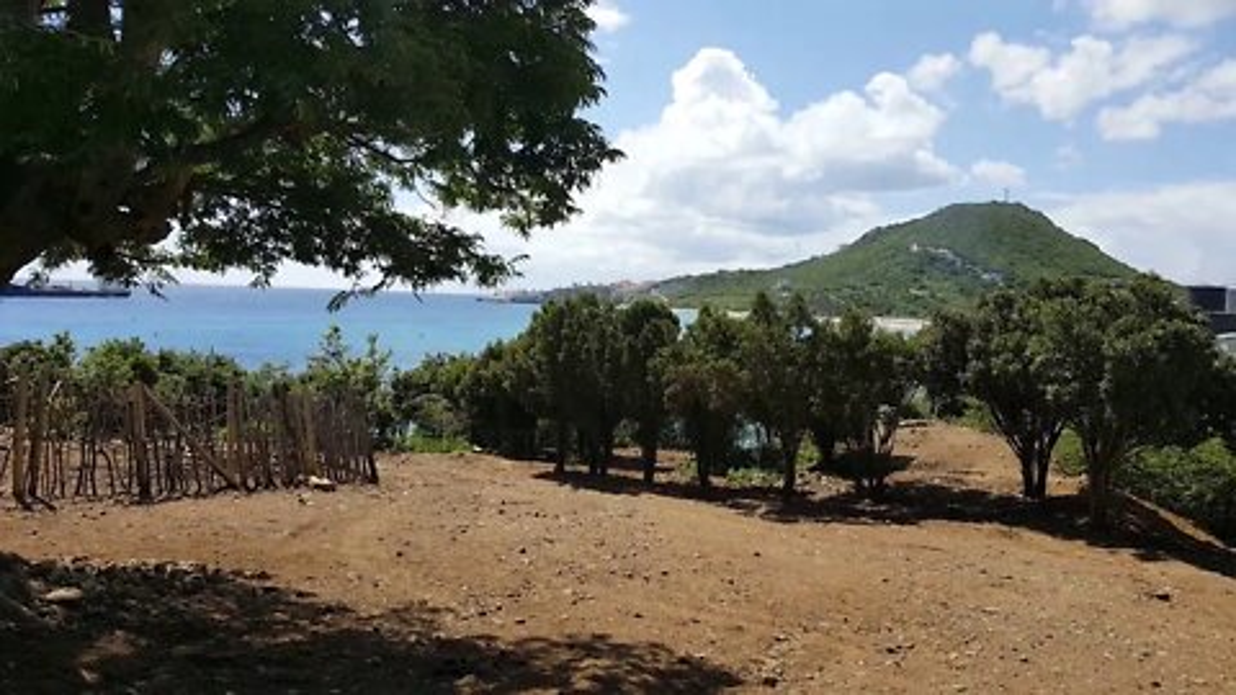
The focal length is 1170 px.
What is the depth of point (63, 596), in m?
7.38
